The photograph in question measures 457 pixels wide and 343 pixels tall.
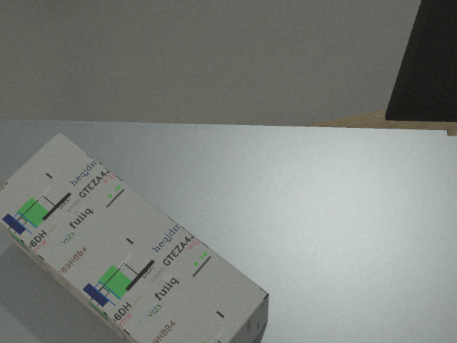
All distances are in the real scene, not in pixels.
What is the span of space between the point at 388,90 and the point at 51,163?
5.596ft

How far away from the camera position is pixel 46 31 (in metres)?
2.220

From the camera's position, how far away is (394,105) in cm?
83.8

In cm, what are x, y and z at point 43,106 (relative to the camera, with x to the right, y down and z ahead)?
(-57.8, -20.5, 208.0)

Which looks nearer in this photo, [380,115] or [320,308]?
[320,308]

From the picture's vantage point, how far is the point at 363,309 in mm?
506

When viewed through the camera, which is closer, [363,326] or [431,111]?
[363,326]

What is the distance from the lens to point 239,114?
6.686ft

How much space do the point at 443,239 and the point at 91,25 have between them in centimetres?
188.6

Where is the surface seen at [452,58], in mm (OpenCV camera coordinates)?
(252, -127, 747)

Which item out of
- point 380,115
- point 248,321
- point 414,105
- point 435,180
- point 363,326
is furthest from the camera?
point 380,115

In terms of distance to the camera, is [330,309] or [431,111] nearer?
[330,309]

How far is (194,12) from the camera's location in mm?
2233

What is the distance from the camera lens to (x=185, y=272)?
1.471 feet

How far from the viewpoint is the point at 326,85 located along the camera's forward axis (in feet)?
6.810

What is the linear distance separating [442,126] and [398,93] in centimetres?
17.9

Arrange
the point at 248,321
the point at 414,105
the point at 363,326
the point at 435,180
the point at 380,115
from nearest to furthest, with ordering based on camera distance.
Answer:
the point at 248,321, the point at 363,326, the point at 435,180, the point at 414,105, the point at 380,115

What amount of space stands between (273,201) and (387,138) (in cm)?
11.6

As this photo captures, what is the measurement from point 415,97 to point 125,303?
0.515 meters

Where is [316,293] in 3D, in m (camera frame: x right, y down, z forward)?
(0.068, 0.094, 0.514)

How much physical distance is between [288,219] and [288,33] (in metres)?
1.713

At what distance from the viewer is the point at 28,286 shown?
525mm

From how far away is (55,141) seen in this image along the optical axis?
19.68 inches
